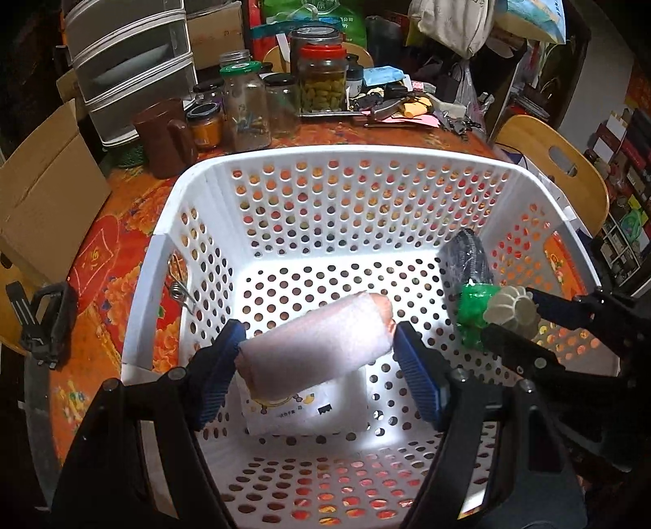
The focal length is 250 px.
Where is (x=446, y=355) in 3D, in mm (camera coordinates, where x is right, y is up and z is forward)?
(112, -86, 187)

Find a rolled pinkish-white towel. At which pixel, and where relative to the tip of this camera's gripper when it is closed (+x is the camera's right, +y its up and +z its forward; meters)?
(315, 352), offset (-0.001, -0.004, -0.031)

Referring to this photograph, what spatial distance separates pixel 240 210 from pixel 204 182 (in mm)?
41

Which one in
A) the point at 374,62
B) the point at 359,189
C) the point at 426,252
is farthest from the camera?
the point at 374,62

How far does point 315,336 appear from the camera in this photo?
0.336 feet

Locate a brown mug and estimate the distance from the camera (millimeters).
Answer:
(167, 138), 287 millimeters

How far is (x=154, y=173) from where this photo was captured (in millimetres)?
332

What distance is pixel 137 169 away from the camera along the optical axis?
1.177 ft

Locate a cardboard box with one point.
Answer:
[41, 195]

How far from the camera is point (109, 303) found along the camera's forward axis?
21.8cm

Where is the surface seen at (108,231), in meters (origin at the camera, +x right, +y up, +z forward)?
(-0.317, 0.040, 0.278)

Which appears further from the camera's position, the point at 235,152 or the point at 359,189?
the point at 235,152

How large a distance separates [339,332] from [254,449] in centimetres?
13.5

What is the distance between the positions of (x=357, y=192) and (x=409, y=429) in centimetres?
19.6

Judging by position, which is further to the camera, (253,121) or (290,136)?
(290,136)

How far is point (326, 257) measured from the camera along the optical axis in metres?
0.244

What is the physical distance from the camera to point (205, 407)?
0.210ft

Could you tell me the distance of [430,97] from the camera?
0.487 m

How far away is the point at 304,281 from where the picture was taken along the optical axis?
0.753 feet

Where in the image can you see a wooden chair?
(558, 162)

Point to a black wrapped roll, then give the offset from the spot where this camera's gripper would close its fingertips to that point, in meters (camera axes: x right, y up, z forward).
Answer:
(468, 256), offset (0.140, 0.036, 0.074)

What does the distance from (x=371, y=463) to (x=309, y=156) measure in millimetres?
209

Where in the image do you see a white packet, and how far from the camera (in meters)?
[309,411], 0.149 meters
